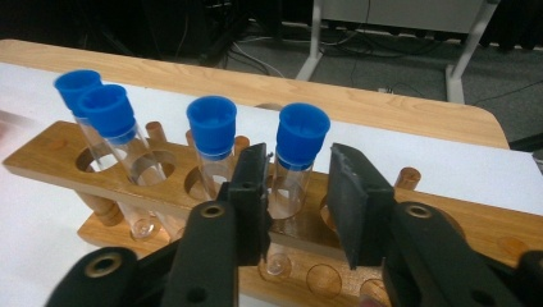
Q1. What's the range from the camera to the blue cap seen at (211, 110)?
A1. around 9.6cm

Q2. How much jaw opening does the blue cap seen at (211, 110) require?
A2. around 1.4cm

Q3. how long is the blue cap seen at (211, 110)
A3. around 2.2cm

